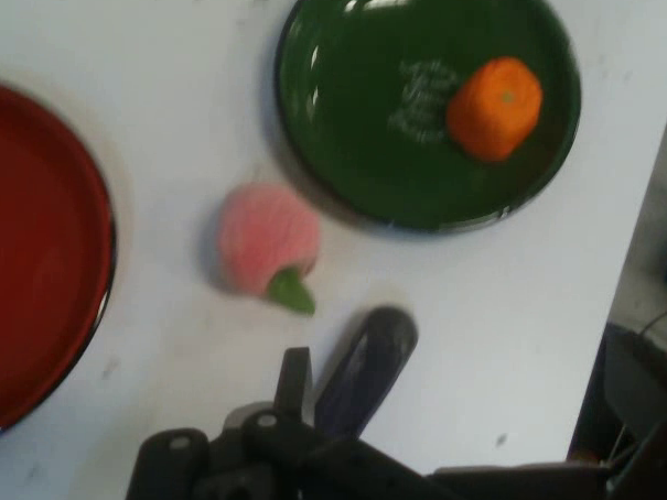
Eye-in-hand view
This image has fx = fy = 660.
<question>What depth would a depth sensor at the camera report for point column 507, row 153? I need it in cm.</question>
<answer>48.5</answer>
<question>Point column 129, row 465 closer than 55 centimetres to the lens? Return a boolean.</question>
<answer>true</answer>
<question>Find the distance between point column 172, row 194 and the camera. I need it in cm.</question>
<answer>47.1</answer>
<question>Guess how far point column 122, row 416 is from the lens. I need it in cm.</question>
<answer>43.4</answer>
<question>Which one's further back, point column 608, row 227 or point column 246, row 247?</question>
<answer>point column 608, row 227</answer>
